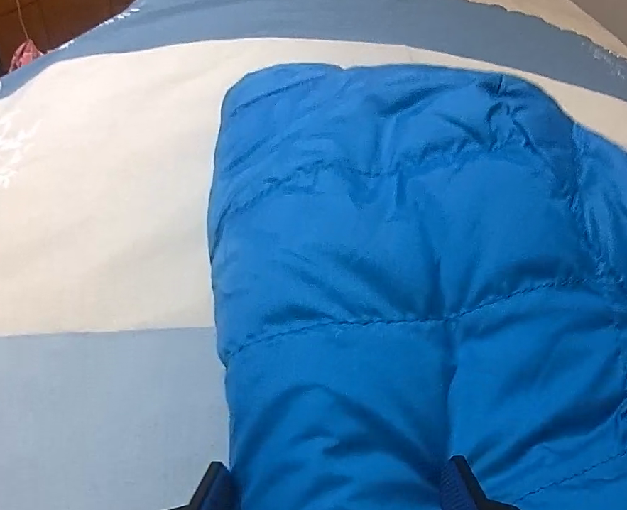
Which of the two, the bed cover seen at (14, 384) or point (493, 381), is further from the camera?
The bed cover seen at (14, 384).
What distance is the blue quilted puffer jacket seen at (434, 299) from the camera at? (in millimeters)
124 mm.
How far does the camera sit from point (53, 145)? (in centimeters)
30.2 cm.
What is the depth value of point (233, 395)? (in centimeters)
11.8 cm.
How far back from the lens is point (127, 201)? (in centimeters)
25.6 cm.
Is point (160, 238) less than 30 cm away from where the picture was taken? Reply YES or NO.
YES.
